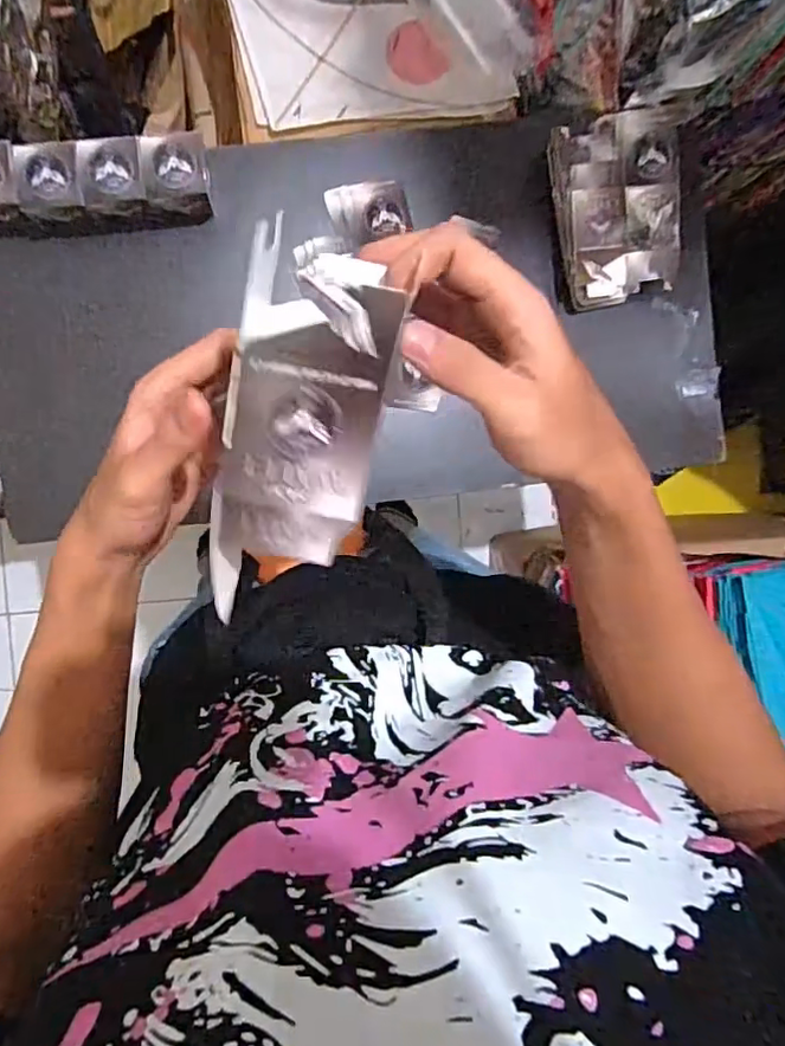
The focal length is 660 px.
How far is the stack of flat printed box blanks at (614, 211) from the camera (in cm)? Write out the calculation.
Edges: (617, 113), (615, 305)
Physical size ≈ 20.2 cm
Apparent size = √((617 − 615)² + (305 − 113)²) = 192 px
Depth = focal length × physical size / apparent size = 660 × 20.2 / 192 = 69.4 cm
